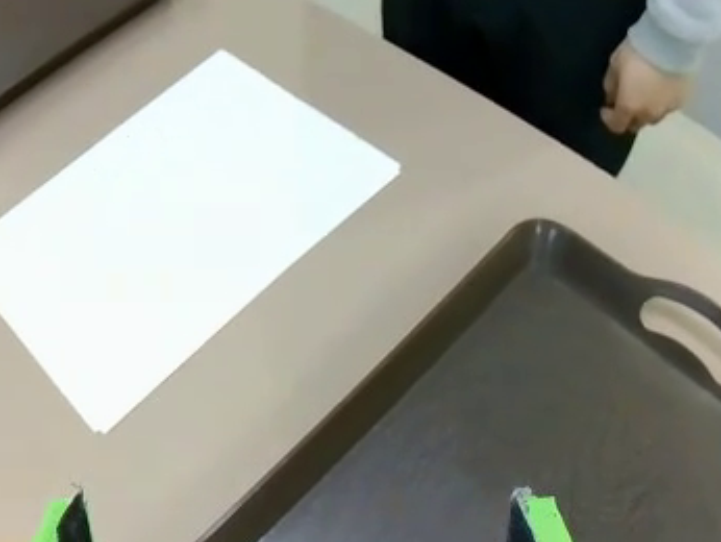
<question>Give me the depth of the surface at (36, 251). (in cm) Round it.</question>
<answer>The distance from the camera to the surface at (36, 251) is 55 cm.</answer>
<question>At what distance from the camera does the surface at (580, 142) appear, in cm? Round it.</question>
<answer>Measured from the camera, the surface at (580, 142) is 88 cm away.</answer>
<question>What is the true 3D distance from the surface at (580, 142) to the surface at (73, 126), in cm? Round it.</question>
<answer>The distance separating the surface at (580, 142) and the surface at (73, 126) is roughly 58 cm.</answer>
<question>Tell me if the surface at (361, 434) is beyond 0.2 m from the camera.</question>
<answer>yes</answer>
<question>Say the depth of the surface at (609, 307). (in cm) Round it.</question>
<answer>The range from the camera to the surface at (609, 307) is 50 cm.</answer>
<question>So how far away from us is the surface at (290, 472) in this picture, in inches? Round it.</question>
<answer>The distance from the camera to the surface at (290, 472) is 17 in.</answer>
